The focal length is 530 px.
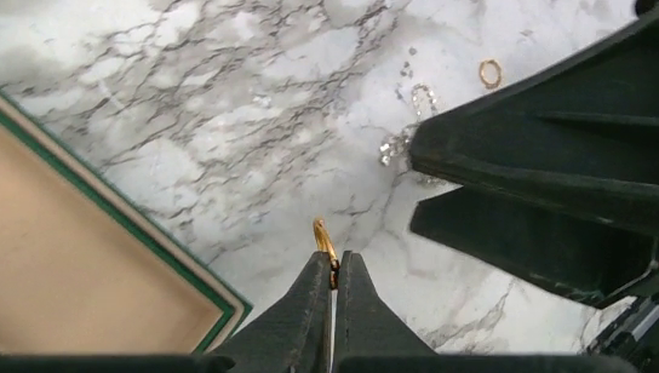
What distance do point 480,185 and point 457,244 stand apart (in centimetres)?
5.8

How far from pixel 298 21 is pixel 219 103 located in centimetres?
7.6

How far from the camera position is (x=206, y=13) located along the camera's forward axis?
305 mm

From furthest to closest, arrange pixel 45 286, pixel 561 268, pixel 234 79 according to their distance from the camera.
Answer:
pixel 234 79, pixel 45 286, pixel 561 268

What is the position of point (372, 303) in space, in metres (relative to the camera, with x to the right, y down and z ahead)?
(0.009, 0.023, 0.102)

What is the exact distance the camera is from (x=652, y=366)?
423 millimetres

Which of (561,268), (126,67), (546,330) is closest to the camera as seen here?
(561,268)

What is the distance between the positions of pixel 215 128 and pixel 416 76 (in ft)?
0.490

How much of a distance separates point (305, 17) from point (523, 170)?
228 mm

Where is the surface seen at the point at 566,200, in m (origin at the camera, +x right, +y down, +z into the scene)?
(0.065, 0.004, 0.139)

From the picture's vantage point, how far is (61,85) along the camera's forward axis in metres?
0.267

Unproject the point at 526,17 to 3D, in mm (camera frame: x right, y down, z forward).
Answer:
(164, -140, 428)

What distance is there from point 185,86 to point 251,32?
53mm

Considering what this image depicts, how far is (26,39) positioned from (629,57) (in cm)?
26.2

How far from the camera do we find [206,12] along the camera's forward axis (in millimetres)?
305

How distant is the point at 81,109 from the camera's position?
270 millimetres

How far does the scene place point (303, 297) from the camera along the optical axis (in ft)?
0.348

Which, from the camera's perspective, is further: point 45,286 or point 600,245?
point 45,286

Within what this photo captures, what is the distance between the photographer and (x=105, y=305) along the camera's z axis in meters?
0.227

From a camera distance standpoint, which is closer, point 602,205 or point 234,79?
point 602,205

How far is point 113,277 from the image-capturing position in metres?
0.229

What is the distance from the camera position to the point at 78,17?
0.274 m
